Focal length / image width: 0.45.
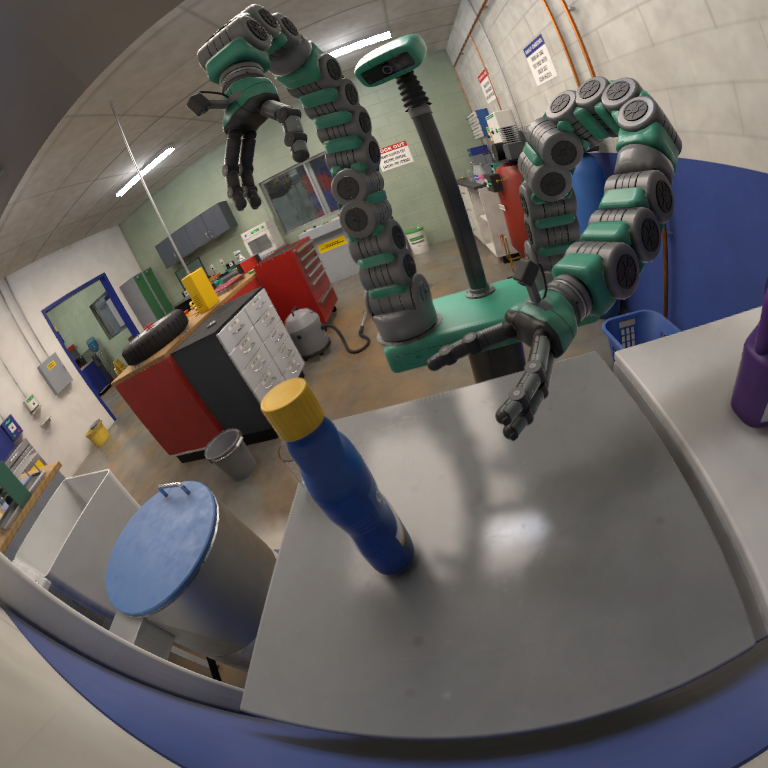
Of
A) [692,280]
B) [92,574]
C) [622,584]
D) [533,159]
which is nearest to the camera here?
[622,584]

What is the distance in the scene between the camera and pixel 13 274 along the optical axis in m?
2.84

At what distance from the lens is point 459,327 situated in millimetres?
824

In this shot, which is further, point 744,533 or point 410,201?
point 410,201

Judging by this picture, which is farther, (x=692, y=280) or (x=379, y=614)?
(x=692, y=280)

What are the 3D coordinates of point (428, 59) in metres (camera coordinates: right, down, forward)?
(0.646, -4.713, 3.471)

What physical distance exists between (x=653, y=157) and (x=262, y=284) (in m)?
3.48

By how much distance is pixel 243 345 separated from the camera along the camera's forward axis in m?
2.12

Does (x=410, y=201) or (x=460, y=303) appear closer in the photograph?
(x=460, y=303)

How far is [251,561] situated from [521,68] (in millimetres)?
3504

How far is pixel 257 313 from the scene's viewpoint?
237.1cm

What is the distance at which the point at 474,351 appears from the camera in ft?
1.35

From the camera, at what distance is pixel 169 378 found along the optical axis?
6.697 ft

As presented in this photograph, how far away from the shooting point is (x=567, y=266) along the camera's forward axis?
14.12 inches

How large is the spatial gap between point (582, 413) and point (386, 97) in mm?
5439

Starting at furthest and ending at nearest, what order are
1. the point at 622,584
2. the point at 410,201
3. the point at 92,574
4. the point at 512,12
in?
the point at 410,201
the point at 512,12
the point at 92,574
the point at 622,584

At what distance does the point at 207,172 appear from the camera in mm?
4575

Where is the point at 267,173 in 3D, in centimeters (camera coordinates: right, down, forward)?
(-185.3, -334.8, 462.9)

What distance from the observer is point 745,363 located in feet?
0.96

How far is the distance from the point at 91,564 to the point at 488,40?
439.2 centimetres

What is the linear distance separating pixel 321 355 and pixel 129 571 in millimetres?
2695

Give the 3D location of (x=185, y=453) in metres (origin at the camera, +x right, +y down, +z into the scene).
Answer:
(-1.612, 0.565, 2.477)

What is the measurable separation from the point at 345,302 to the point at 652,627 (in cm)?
432.8
